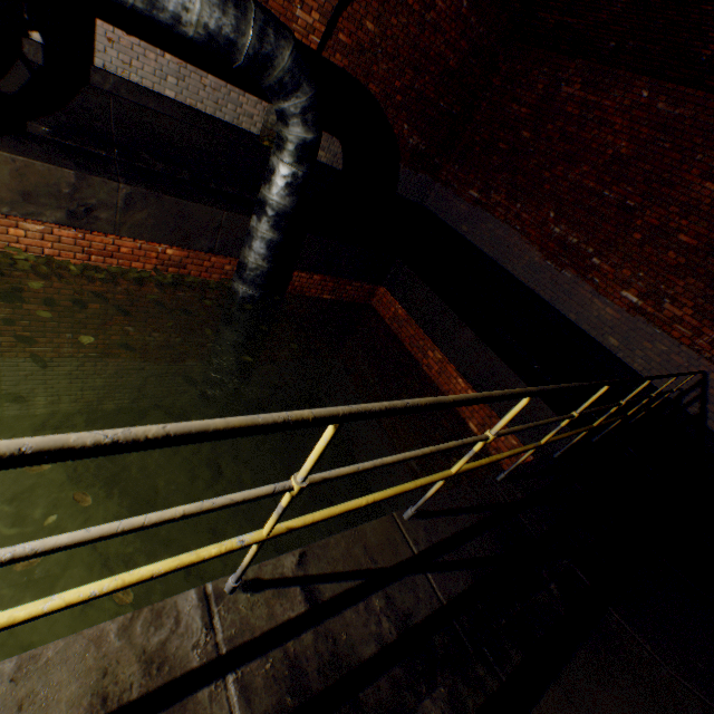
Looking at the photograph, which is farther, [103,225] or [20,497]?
[20,497]

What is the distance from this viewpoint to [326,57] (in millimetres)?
6363

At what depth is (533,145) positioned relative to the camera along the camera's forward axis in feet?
24.8

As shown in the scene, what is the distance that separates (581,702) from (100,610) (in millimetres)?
6138

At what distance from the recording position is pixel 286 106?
429 centimetres

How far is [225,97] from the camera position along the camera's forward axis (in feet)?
20.0

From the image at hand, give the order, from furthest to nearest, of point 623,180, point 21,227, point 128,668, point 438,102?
point 438,102, point 623,180, point 21,227, point 128,668

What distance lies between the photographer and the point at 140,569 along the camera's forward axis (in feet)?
3.81

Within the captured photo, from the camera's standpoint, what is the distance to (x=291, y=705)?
151cm

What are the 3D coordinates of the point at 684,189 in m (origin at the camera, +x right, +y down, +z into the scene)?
(5.25, -2.69, 5.72)

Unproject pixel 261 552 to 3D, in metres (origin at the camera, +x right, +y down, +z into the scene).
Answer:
(-1.80, 3.68, 6.72)

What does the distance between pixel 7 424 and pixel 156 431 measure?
23.8 ft

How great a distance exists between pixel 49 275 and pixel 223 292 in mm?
2256

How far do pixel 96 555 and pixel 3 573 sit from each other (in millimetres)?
1059

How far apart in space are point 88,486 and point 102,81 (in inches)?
251

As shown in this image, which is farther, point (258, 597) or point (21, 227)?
point (21, 227)

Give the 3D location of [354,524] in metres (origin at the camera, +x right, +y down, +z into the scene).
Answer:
(-0.06, 3.59, 7.63)

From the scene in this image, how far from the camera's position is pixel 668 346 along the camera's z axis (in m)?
5.86

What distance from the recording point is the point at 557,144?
23.6ft

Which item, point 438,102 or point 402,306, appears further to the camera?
point 438,102

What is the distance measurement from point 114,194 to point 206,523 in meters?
5.66

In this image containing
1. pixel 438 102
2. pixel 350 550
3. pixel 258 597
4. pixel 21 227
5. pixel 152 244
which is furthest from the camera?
pixel 438 102

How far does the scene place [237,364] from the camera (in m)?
6.84
